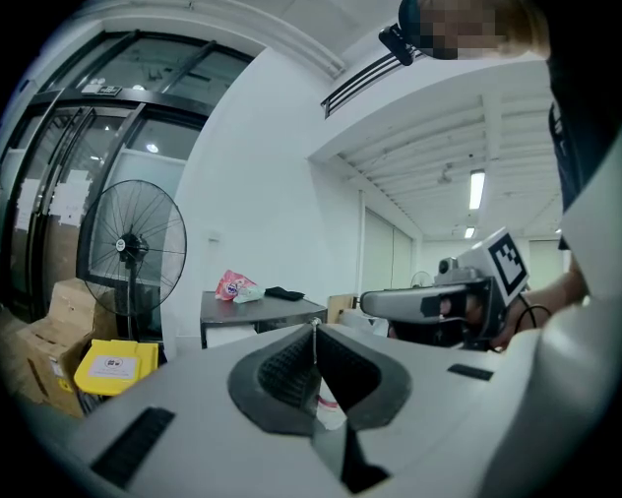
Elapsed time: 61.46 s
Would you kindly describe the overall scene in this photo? This is a fisheye view of a white-walled indoor space, with dark gripper jaws close to the camera. A large black fan stands on the left near glass doors, with boxes and a yellow container beside it. On the right, a person is near a handheld device bearing a black-and-white square marker, and ceiling lights glow in the background.
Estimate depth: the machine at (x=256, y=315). Approximately 1.9 ft.
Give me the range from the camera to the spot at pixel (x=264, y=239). 4.5 ft, roughly.
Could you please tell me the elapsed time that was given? 61.46 s
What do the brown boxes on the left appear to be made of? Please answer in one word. Cardboard
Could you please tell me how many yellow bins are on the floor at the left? One
